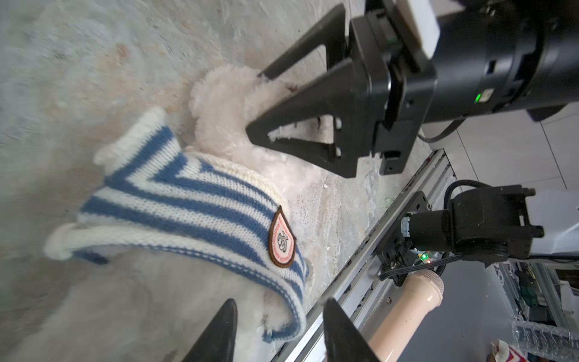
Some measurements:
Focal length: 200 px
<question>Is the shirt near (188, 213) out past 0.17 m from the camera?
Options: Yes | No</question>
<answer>No</answer>
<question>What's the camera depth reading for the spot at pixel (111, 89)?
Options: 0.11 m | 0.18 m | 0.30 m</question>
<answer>0.18 m</answer>
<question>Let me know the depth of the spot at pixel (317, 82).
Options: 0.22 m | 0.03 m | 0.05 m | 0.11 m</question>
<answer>0.11 m</answer>
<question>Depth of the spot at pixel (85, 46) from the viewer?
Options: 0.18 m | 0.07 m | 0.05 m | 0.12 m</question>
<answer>0.18 m</answer>
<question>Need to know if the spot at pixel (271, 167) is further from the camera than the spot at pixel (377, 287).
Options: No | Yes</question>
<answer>No</answer>
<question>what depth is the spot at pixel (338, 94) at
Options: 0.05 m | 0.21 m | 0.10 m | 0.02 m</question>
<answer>0.10 m</answer>
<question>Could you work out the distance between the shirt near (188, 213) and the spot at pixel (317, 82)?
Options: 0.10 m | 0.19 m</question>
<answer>0.10 m</answer>
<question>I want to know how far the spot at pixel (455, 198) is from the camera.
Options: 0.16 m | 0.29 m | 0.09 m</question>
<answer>0.29 m</answer>
